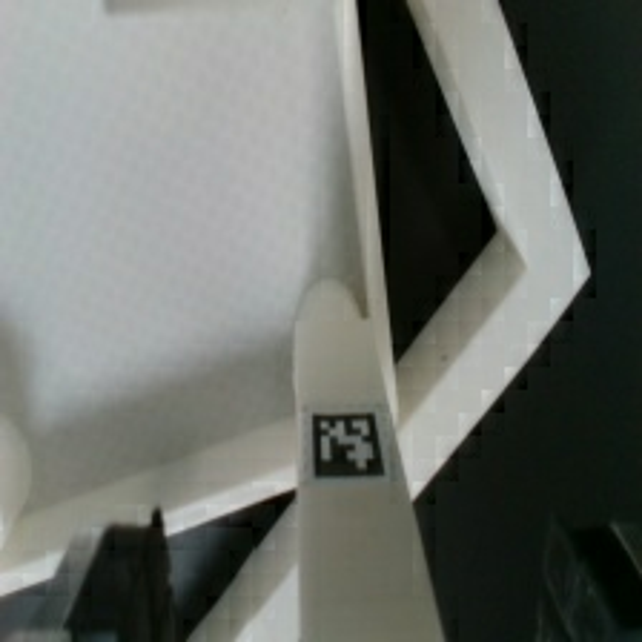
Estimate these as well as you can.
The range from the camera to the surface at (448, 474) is 9.3in.
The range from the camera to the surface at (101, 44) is 7.1in.
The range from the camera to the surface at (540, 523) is 9.7in.
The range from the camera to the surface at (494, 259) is 8.0in.
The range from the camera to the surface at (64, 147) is 7.4in.
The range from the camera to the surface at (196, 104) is 7.4in.
